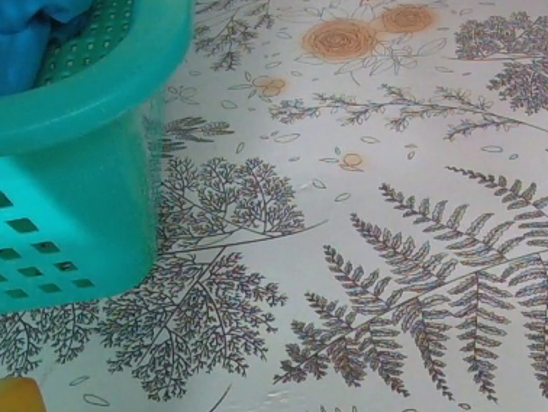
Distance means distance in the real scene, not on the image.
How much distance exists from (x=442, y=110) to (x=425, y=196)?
2.11 inches

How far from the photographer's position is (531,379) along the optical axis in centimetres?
16.4

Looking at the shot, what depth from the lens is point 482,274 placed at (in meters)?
0.19

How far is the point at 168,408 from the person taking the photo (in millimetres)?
174

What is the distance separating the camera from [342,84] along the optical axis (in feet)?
0.89

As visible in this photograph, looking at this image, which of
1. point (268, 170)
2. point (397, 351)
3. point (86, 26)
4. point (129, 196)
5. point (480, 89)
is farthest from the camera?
point (86, 26)

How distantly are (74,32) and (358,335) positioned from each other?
0.23 m

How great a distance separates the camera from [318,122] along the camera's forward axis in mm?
254

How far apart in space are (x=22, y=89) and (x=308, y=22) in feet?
0.49

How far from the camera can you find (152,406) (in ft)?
0.57

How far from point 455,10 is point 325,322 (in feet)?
0.68

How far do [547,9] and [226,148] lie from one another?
0.642 feet

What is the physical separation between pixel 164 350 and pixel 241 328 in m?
0.03

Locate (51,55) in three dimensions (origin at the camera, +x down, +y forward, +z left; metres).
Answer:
(-0.079, 0.303, 0.116)

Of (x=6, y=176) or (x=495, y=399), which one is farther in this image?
(x=495, y=399)

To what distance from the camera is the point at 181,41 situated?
119mm

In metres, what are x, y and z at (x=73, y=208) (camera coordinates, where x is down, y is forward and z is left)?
(0.000, 0.145, 0.050)

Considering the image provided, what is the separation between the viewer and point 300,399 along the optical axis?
0.17 m

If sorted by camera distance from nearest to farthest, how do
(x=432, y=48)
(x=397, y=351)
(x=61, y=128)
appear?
(x=61, y=128) < (x=397, y=351) < (x=432, y=48)

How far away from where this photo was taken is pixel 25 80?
27.2cm

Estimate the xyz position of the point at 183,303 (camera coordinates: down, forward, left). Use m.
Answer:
(0.034, 0.198, 0.031)

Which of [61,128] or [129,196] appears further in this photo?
[129,196]

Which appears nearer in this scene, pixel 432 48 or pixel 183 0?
pixel 183 0
